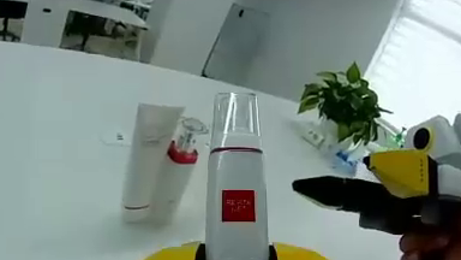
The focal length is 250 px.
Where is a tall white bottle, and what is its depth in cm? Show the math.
Pixel: (235, 213)
Edges: (207, 207), (265, 207)
Size in the image = 265 - 207 = 58 px
Physical size ≈ 2.6 cm
Depth = focal length · physical size / size in the image = 250 · 2.6 / 58 = 11.2 cm
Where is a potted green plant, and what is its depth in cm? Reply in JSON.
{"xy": [346, 102], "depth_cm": 90.4}
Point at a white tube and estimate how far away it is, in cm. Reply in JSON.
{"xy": [147, 160], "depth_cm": 29.3}
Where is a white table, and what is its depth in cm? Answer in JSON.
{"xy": [16, 160], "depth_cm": 30.2}
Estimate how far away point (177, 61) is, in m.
2.789
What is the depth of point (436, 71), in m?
1.699
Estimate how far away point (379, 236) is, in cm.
57.1
